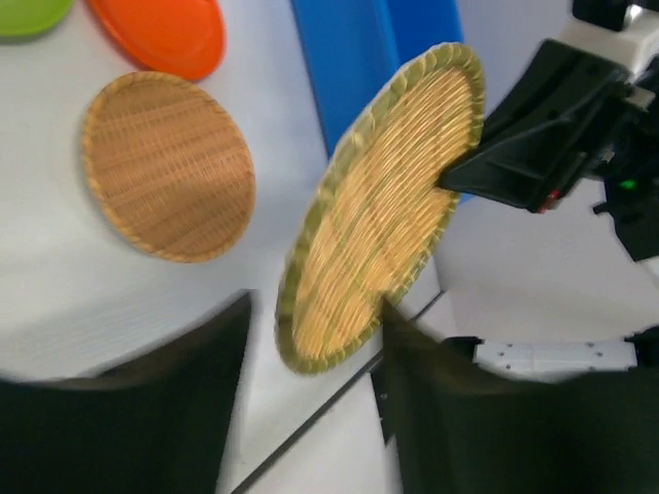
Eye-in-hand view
> Relative to the hand, does the lime green plate located at x=24, y=18 fall on the left or right? Reply in plain English.
Pretty sure it's left.
> is the orange plate located at x=175, y=36 on the gripper's right side
Answer yes or no.
No.
> What distance along the pointing axis separates the jaws from the lime green plate located at x=24, y=18? Reply in plain English.
23.2 cm in the pointing direction.
> Does the TCP fall short of the orange plate located at x=175, y=36 after 20 cm along its heading? Answer yes or no.
Yes.
